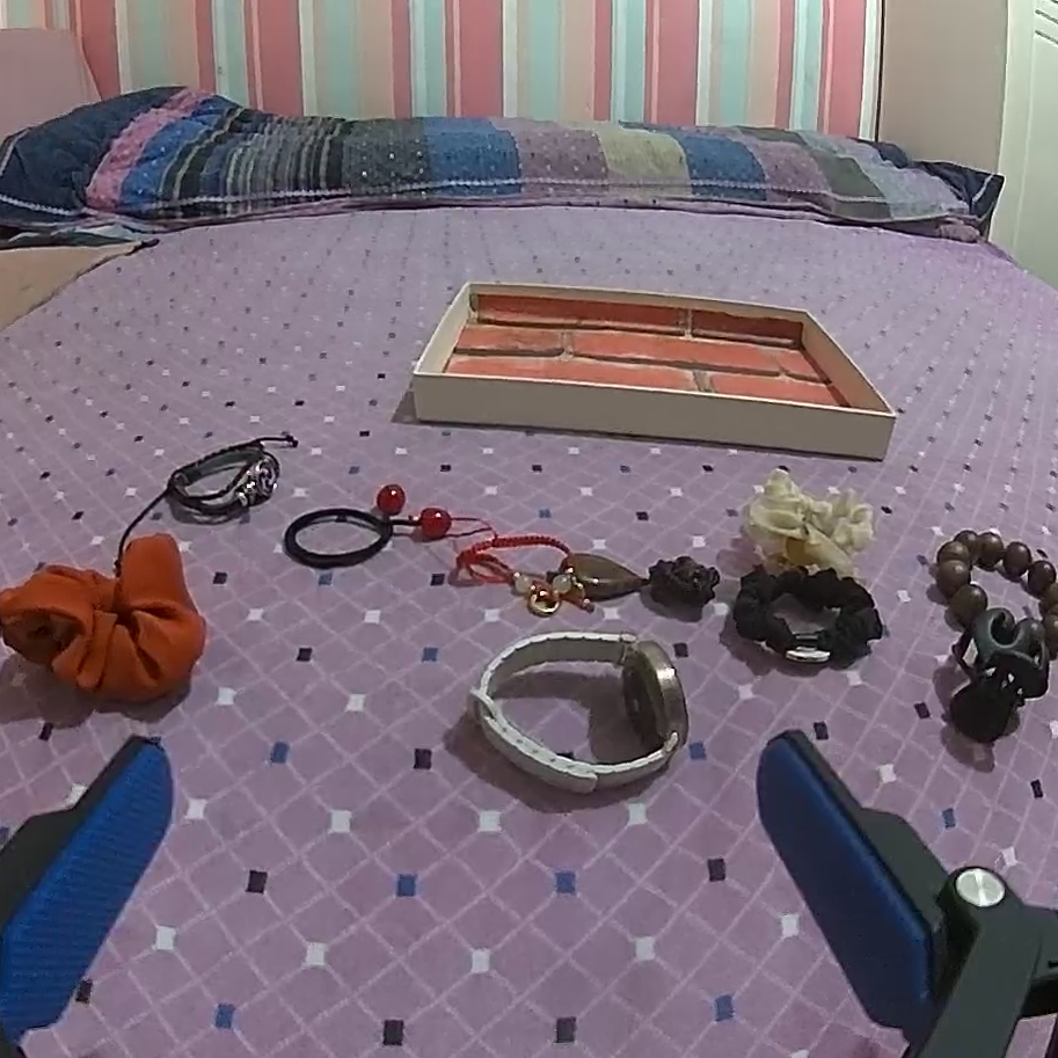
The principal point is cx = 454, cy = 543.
### Camera-frame coordinates of the wristwatch (x forward, y left, z up), in cm?
(24.8, -6.8, -5.5)

### How many cm is the orange scrunchie from the camera along each axis? The axes are x forward, y left, z up; give signed x, y, z.
(26.0, 13.2, -4.4)

